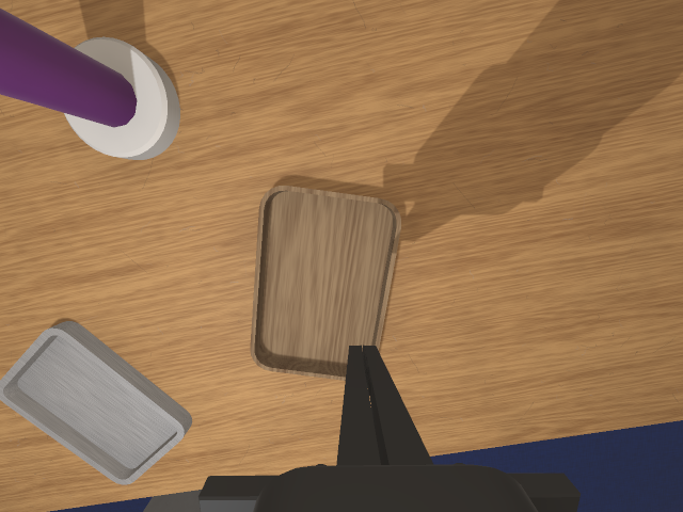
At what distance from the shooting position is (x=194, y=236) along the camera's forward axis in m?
0.258

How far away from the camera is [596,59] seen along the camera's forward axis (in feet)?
0.721

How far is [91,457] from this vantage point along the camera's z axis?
11.87 inches

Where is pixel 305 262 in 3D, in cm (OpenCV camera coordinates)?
(-3.5, 0.7, 25.9)

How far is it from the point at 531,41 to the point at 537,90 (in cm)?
3.8

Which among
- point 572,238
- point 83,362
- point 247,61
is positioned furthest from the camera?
point 83,362

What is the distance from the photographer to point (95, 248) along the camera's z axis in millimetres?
262

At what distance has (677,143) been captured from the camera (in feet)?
0.764

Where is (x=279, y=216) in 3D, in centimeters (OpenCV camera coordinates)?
(-5.9, -3.8, 24.9)

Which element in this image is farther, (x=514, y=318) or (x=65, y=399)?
(x=65, y=399)

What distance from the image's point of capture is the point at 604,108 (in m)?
0.228

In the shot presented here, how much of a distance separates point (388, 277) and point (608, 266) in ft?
0.723

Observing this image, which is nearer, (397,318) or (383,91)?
(383,91)

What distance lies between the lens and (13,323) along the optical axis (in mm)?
281

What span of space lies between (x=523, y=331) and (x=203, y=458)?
15.63 inches

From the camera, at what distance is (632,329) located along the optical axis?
0.272 meters

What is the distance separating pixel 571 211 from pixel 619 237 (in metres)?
0.056
